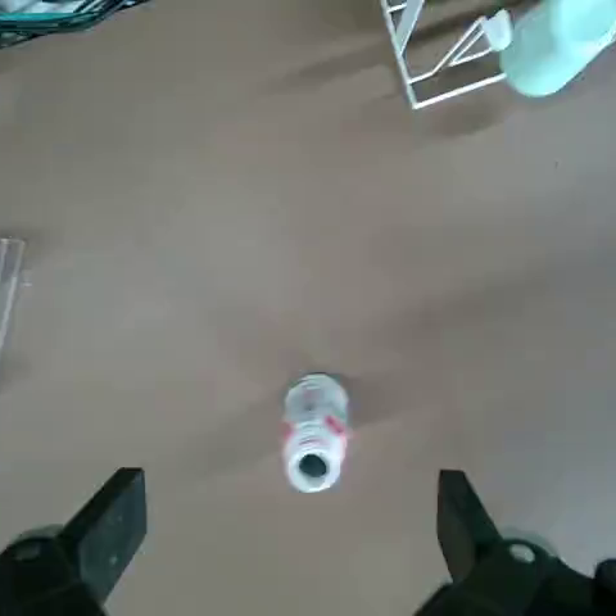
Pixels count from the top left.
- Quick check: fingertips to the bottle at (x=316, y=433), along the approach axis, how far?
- About 10.4 in
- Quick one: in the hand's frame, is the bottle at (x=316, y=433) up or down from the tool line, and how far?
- Down by 3.4 in
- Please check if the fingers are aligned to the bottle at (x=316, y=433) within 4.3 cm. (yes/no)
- No
